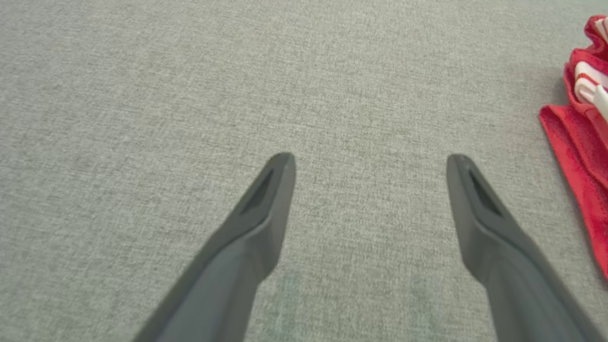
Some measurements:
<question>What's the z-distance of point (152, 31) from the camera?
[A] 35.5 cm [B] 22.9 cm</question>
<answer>B</answer>
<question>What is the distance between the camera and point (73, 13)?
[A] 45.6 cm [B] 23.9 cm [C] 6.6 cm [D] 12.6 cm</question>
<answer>B</answer>
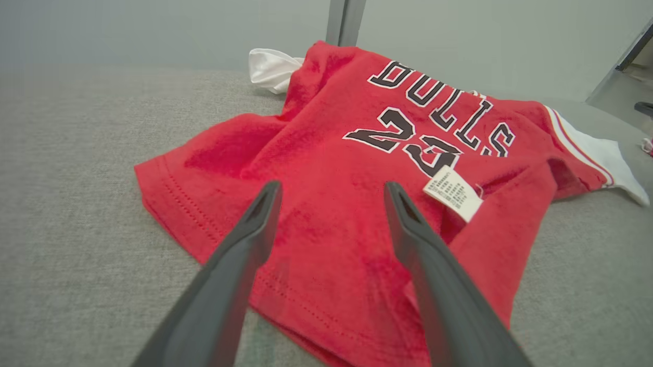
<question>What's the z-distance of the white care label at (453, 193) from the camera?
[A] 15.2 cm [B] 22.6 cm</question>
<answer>A</answer>
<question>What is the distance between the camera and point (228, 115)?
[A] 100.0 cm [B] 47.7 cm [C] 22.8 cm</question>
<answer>C</answer>
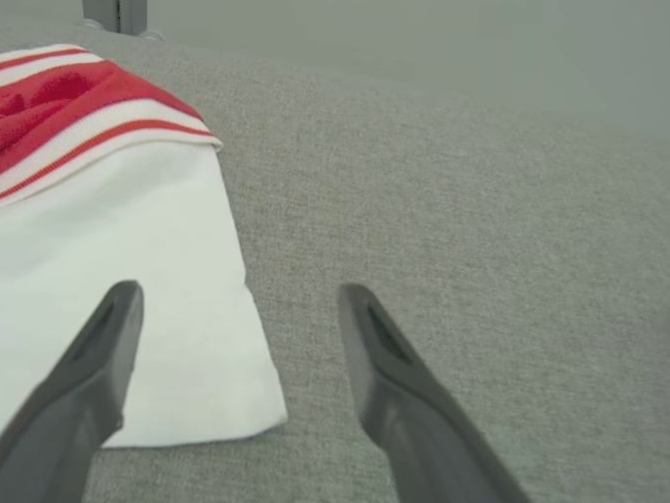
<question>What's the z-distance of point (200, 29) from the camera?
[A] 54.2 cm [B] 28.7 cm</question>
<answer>A</answer>
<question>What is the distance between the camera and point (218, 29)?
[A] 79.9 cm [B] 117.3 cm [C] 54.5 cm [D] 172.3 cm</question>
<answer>C</answer>
